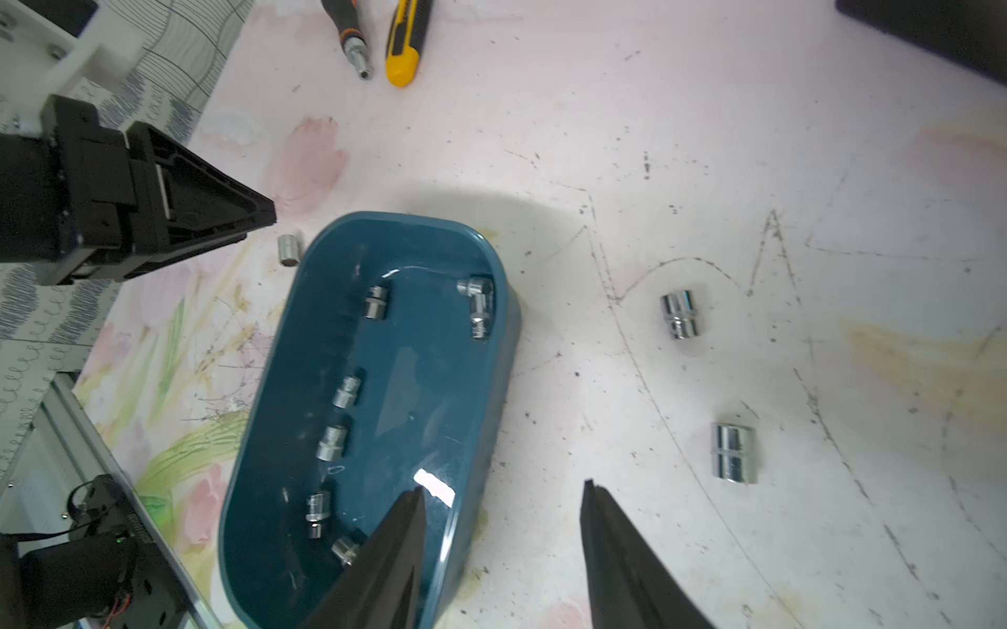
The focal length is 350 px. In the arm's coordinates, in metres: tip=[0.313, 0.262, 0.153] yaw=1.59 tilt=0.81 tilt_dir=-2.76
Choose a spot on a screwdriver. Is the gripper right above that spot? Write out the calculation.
Screwdriver: pixel (349, 32)
Going straight down, the gripper lands at: (577, 457)
Gap right in the picture ≈ -0.204 m
Gap up in the picture ≈ 0.372 m
Picture right, in the arm's axes = (cos(yaw), sin(yaw)) = (cos(1.59), sin(1.59)) = (-0.019, 1.000)
Picture up, in the arm's axes = (-sin(yaw), cos(yaw)) = (-1.000, -0.019)
Move = gap right · picture right + gap up · picture up = -0.204 · (-0.019, 1.000) + 0.372 · (-1.000, -0.019) = (-0.368, -0.211) m
Goal = tip + move = (0.313, 0.262) + (-0.368, -0.211) = (-0.055, 0.051) m
Distance to move = √((-0.368)² + (-0.211)²) = 0.424 m
Lined up (within 0.02 m)? 0.424 ≥ 0.02, so no
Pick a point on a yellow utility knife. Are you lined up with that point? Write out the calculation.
Yellow utility knife: pixel (405, 39)
Going straight down, the gripper lands at: (577, 457)
Gap right in the picture ≈ -0.137 m
Gap up in the picture ≈ 0.340 m
Picture right, in the arm's axes = (cos(yaw), sin(yaw)) = (cos(1.59), sin(1.59)) = (-0.019, 1.000)
Picture up, in the arm's axes = (-sin(yaw), cos(yaw)) = (-1.000, -0.019)
Move = gap right · picture right + gap up · picture up = -0.137 · (-0.019, 1.000) + 0.340 · (-1.000, -0.019) = (-0.337, -0.143) m
Goal = tip + move = (0.313, 0.262) + (-0.337, -0.143) = (-0.024, 0.119) m
Distance to move = √((-0.337)² + (-0.143)²) = 0.366 m
Lined up (within 0.02 m)? 0.366 ≥ 0.02, so no
